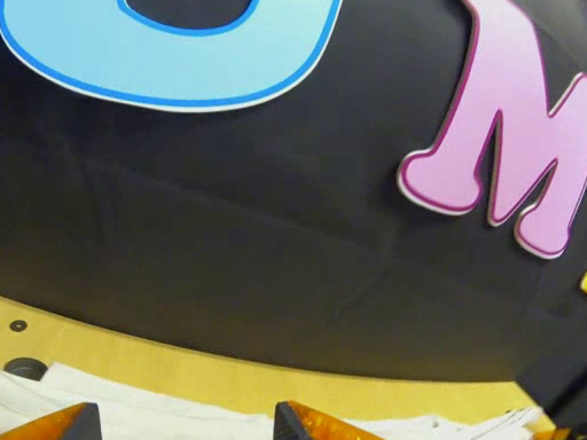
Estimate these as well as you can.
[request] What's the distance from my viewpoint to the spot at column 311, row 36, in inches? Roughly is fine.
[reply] It's roughly 10 in from the lens.
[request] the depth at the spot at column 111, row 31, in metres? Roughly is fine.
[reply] Around 0.23 m.
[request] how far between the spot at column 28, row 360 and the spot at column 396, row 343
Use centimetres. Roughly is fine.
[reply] Around 48 cm.
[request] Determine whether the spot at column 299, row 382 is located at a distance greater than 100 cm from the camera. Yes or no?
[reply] no
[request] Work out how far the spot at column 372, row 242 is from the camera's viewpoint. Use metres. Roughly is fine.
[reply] It's about 0.37 m away.
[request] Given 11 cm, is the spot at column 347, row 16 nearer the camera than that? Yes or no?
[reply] no
